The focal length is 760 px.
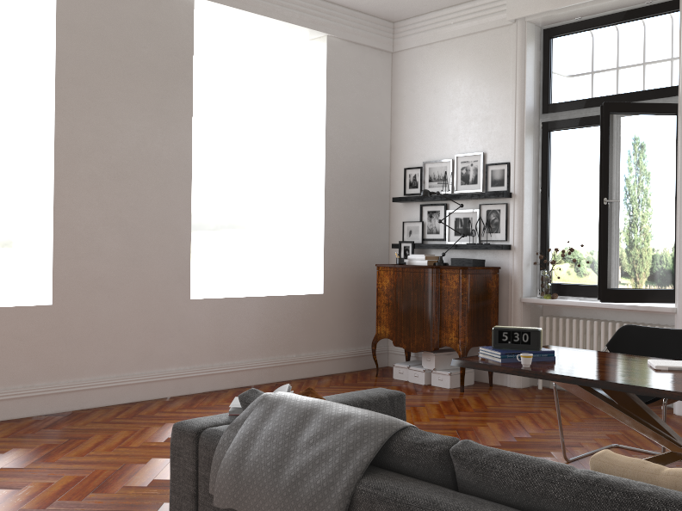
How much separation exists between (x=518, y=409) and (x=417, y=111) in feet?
11.9

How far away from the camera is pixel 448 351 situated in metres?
7.76

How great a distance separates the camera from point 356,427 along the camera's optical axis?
2572mm

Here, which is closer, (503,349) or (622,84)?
(503,349)

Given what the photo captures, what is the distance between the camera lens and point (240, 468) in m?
2.76

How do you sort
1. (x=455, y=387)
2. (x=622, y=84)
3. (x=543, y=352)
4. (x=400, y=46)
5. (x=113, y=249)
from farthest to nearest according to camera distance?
(x=400, y=46)
(x=455, y=387)
(x=622, y=84)
(x=113, y=249)
(x=543, y=352)

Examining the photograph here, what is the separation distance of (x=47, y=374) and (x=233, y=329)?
5.94ft

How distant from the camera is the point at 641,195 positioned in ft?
21.7

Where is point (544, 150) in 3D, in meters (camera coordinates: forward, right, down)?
(7.65, 2.06, -1.06)

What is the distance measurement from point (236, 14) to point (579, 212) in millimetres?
3883

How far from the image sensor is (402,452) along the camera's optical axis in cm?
245

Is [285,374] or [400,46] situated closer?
[285,374]

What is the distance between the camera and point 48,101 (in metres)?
6.30

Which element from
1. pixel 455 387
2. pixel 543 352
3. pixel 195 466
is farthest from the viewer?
pixel 455 387

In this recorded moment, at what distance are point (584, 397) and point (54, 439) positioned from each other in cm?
362

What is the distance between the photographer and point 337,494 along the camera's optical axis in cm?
240

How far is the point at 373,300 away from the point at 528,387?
2.04 metres

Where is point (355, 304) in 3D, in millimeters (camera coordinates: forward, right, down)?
(8528, 161, 543)

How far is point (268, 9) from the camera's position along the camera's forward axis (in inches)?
299

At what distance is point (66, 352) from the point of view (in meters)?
6.31

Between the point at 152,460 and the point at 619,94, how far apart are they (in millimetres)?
5201

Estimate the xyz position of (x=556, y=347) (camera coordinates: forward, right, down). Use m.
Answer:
(4.84, 1.38, 0.59)

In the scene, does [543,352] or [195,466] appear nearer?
[195,466]
